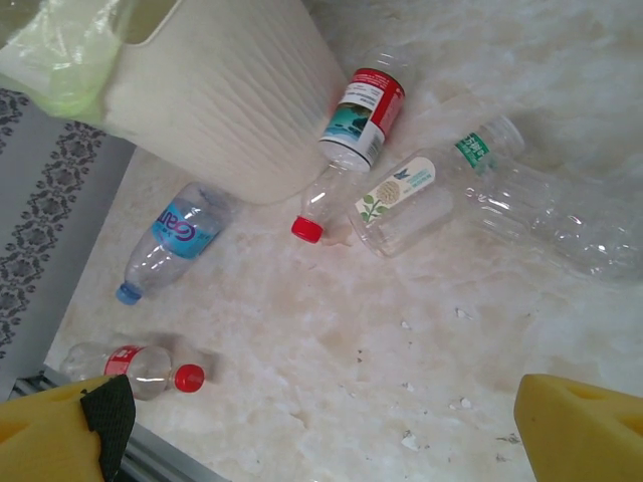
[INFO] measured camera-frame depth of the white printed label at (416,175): 34.5 cm
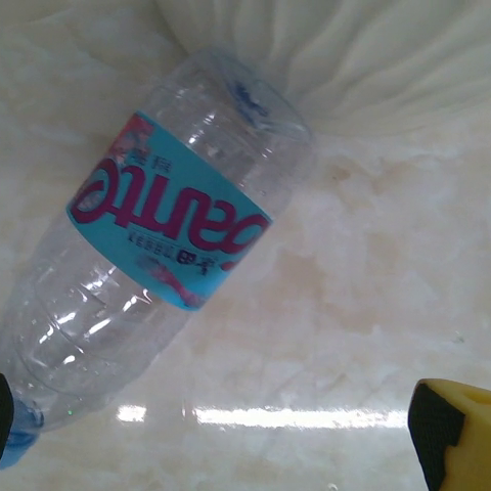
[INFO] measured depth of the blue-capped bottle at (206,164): 13.7 cm
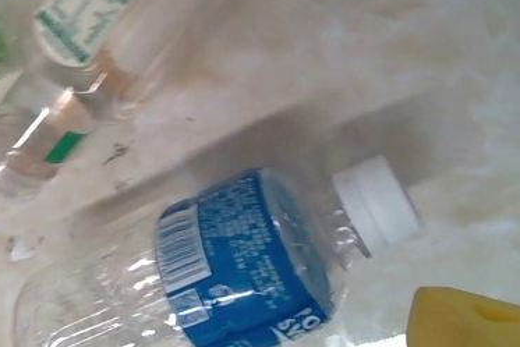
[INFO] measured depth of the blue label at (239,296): 18.2 cm
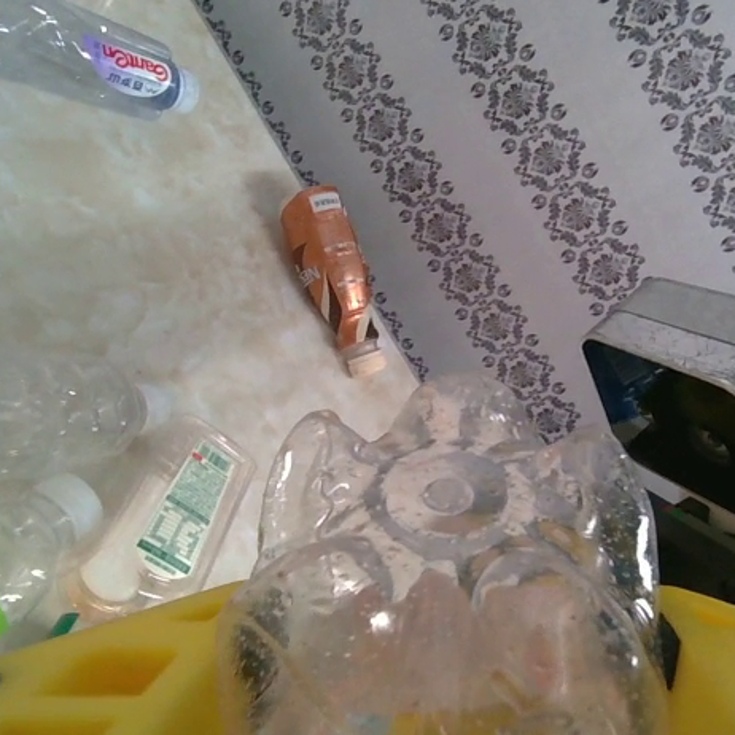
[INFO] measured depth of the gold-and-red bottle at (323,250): 53.0 cm
